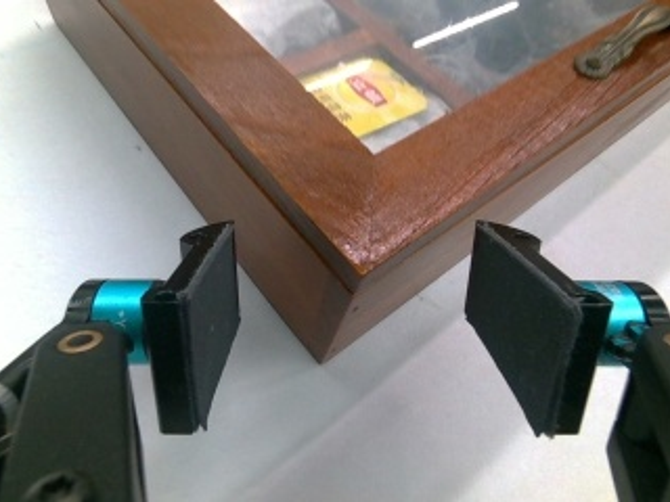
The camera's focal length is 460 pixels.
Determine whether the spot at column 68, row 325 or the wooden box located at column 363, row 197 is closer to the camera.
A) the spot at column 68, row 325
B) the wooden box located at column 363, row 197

A

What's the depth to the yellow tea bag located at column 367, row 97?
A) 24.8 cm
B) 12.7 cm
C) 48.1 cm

B

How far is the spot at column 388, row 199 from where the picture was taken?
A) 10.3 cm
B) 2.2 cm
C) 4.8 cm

A

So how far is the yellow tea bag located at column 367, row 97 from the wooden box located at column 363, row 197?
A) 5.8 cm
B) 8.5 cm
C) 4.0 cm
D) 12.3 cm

C

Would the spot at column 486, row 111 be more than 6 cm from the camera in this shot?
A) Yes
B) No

A

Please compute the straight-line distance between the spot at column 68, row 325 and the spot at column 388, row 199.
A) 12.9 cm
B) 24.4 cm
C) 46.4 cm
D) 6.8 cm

D

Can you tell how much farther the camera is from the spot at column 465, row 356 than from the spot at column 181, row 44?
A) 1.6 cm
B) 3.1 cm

B

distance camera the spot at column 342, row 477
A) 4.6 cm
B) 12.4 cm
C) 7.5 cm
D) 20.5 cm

B

